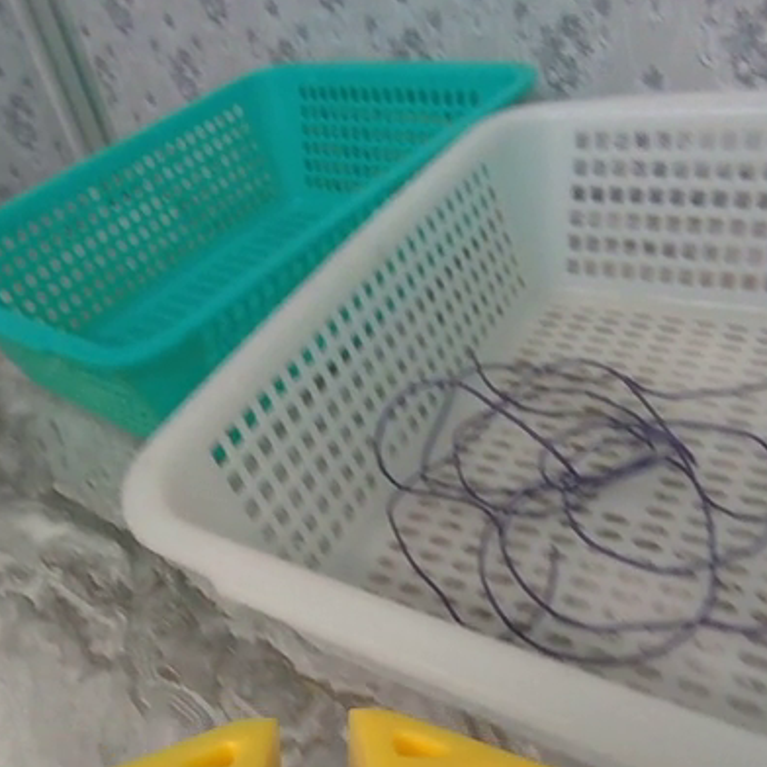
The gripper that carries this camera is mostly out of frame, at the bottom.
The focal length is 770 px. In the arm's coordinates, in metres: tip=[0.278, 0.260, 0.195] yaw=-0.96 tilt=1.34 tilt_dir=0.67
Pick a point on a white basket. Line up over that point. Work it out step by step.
White basket: at (691, 239)
Where the gripper would land: below the picture
Error right in the picture: about 0.182 m
Error up in the picture: about 0.337 m
Picture right, in the arm's axes = (cos(yaw), sin(yaw)) = (cos(-0.96), sin(-0.96)) = (0.574, -0.819)
Picture up, in the arm's axes = (-sin(yaw), cos(yaw)) = (0.819, 0.574)
Move = error right * picture right + error up * picture up = 0.182 * (0.574, -0.819) + 0.337 * (0.819, 0.574) = (0.380, 0.044) m
Target = tip + move = (0.278, 0.260) + (0.380, 0.044) = (0.658, 0.304) m
Length of the move = sqrt(0.380^2 + 0.044^2) = 0.383 m
Lined up before moving (within 0.02 m)? 0.383 >= 0.02, so no
